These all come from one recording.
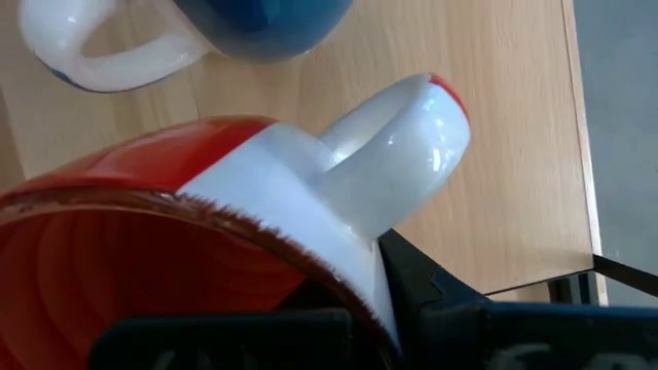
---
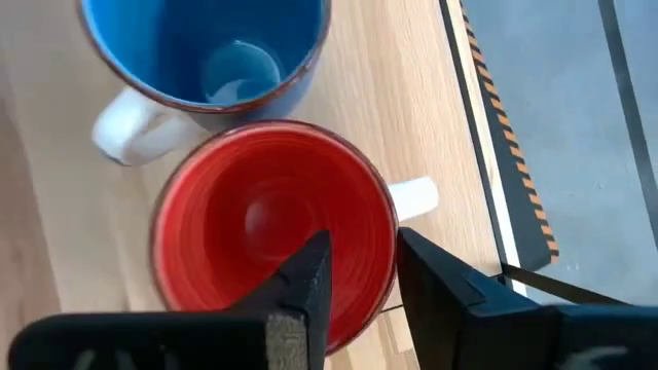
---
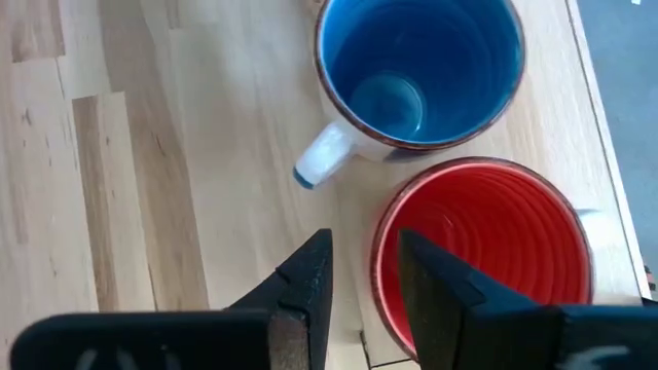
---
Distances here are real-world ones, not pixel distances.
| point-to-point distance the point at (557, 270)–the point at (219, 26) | 300 mm |
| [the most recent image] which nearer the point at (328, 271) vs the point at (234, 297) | the point at (328, 271) |
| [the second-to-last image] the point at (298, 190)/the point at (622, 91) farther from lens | the point at (622, 91) |
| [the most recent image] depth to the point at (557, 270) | 154 mm |
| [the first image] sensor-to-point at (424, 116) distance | 75 mm |
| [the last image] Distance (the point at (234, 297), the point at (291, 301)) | 230 mm |
